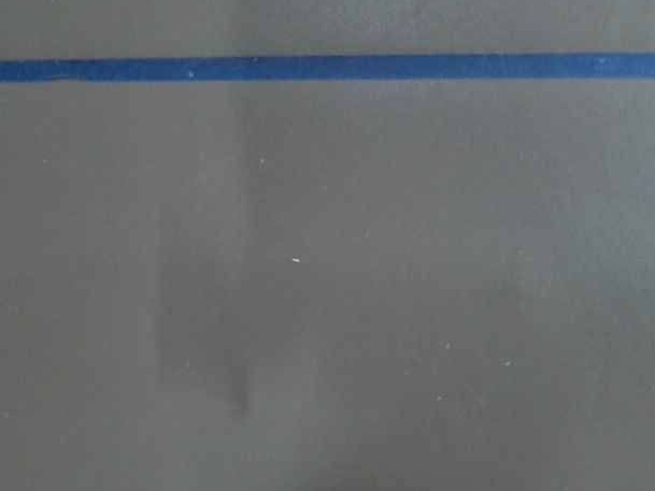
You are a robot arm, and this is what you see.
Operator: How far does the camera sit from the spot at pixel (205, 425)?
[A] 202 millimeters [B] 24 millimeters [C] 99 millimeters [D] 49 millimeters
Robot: A
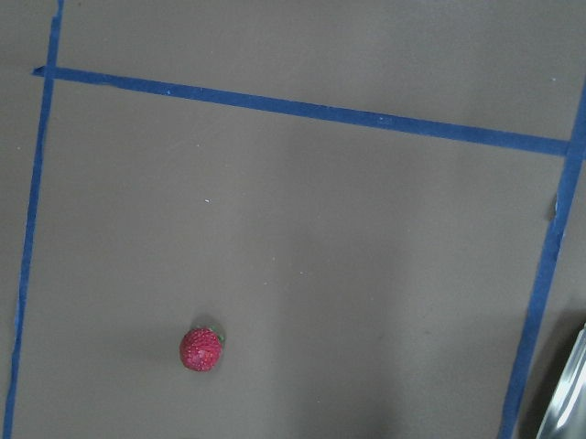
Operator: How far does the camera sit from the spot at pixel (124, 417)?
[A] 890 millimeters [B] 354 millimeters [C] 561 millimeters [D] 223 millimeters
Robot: B
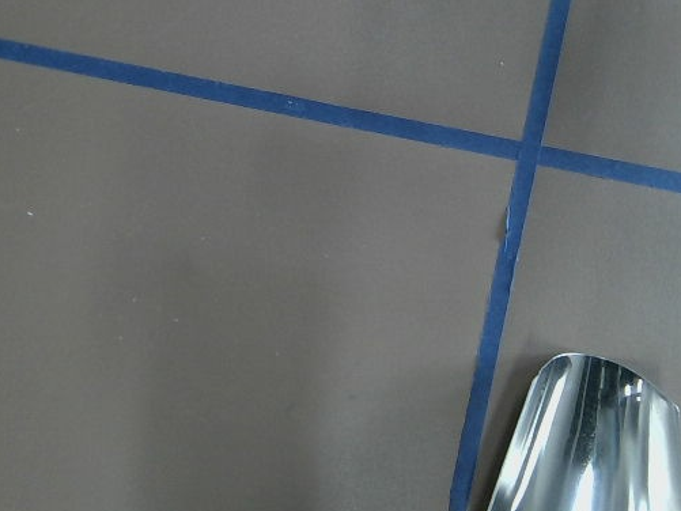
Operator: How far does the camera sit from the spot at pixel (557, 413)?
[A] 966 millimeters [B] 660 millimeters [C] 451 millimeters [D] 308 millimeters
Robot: D
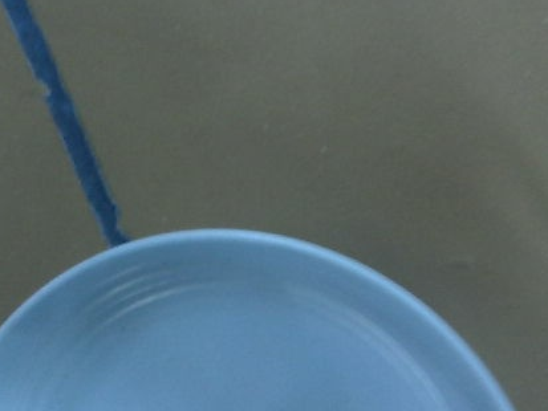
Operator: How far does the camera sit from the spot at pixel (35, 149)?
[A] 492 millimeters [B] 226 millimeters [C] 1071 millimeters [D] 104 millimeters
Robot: B
